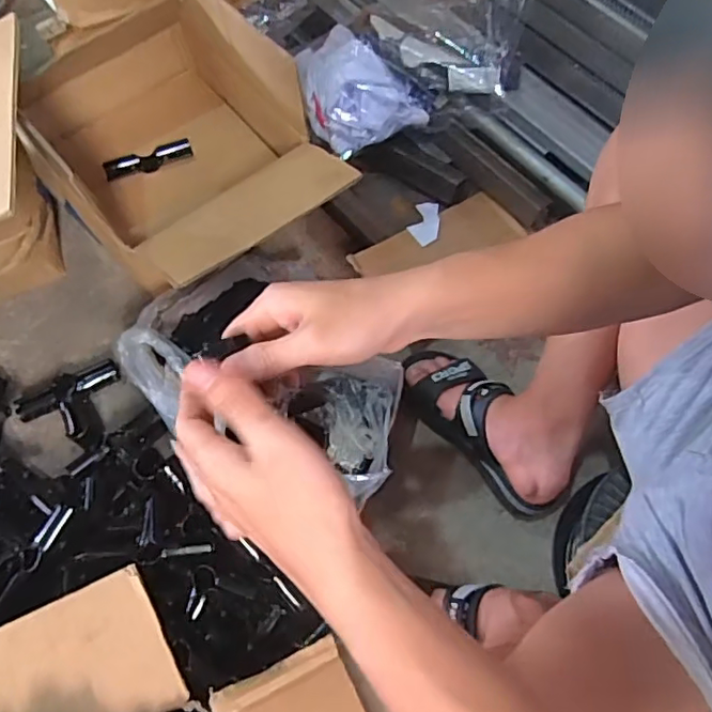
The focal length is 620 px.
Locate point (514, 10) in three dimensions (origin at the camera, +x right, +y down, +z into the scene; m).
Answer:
(0.252, -0.549, 0.986)

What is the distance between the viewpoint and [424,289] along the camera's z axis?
0.40 m

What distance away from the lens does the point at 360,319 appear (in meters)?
0.39

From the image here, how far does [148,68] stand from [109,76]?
0.06 meters

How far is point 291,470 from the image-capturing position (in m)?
0.31

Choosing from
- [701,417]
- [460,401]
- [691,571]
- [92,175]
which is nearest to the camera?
[691,571]

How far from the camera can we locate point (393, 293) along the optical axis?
39.3 cm

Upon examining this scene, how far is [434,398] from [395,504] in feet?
0.47

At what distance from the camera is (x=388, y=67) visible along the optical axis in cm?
87.7

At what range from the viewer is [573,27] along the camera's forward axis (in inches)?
40.29

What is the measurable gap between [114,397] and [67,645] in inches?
13.08

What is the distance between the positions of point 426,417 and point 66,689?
0.49 metres

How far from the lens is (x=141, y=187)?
91.5 centimetres

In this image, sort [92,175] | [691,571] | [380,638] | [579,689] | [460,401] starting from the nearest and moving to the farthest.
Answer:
[380,638], [579,689], [691,571], [460,401], [92,175]

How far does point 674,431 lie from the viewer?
575 mm

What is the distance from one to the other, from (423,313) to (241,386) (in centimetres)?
13.9

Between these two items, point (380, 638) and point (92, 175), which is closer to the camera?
point (380, 638)

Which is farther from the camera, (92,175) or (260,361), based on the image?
(92,175)

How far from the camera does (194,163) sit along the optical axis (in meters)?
0.92

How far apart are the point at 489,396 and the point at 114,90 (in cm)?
70.9

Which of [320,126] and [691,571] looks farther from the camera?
[320,126]

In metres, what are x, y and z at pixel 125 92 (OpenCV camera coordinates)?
(-0.348, -0.398, 0.937)

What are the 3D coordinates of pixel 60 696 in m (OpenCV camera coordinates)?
(-0.267, 0.308, 0.561)
